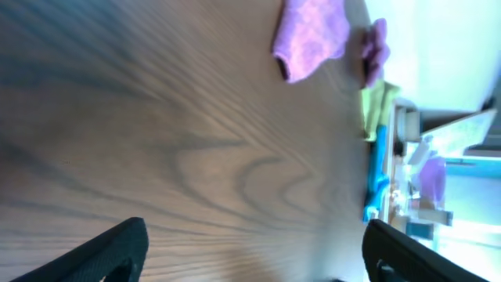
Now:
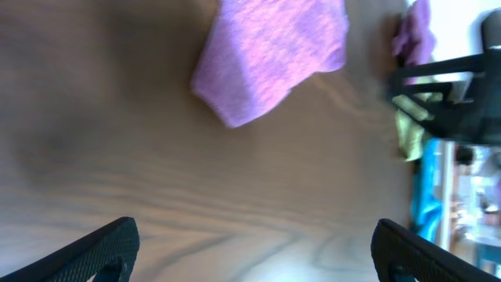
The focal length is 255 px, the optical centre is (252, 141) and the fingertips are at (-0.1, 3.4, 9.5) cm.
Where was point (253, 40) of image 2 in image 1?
[306, 26]
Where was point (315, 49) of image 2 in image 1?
[336, 39]
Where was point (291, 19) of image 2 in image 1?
[324, 16]
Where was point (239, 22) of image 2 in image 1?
[300, 13]
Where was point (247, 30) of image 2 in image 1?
[304, 19]
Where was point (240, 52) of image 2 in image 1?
[300, 33]
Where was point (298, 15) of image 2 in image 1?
[327, 14]
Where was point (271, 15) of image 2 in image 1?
[314, 12]
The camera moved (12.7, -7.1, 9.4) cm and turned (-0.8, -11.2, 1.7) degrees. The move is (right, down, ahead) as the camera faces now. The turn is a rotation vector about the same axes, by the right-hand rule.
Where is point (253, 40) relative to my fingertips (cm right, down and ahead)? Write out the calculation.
Same point in image 1: (306, 26)
Lens distortion: small
Corrected for the turn = (306, 26) rotated by (0.8, 11.2, -1.7) degrees = (358, 12)
Shift in x = 358 - 253 = 105 px
Pixels from centre = 358 - 252 = 106 px
Depth = (focal length · move right - pixels from centre · move ahead) / shift = (255 · 12.7 - 106 · 9.4) / 105 = (3238.5 - 996.4) / 105 = 2242.1 / 105 = 21.4 cm
Right of the camera = (x - centre x) · depth / focal length = (253 - 252) · 21.4 / 255 = 0.1 cm
Down from the camera = (y - centre y) · depth / focal length = (40 - 141) · 21.4 / 255 = -8.5 cm
From the fingertips = (right, down, depth) - fingertips = (0.1, -8.5, 21.4) - (-0.1, 3.4, 9.5) = (0.2, -11.9, 11.9) cm
Would the fingertips close on that exact spot? no
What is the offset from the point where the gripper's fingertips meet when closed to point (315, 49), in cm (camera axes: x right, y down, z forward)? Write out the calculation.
Same point in image 1: (336, 39)
Lens distortion: small
Corrected for the turn = (336, 39) rotated by (0.8, 11.2, -1.7) degrees = (393, 22)
Shift in x = 393 - 315 = 78 px
Pixels from centre = 393 - 252 = 141 px
Depth = (focal length · move right - pixels from centre · move ahead) / shift = (255 · 12.7 - 141 · 9.4) / 78 = (3238.5 - 1325.4) / 78 = 1913.1 / 78 = 24.5 cm
Right of the camera = (x - centre x) · depth / focal length = (315 - 252) · 24.5 / 255 = 6.1 cm
Down from the camera = (y - centre y) · depth / focal length = (49 - 141) · 24.5 / 255 = -8.8 cm
From the fingertips = (right, down, depth) - fingertips = (6.1, -8.8, 24.5) - (-0.1, 3.4, 9.5) = (6.2, -12.2, 15.0) cm
Would the fingertips close on that exact spot? no
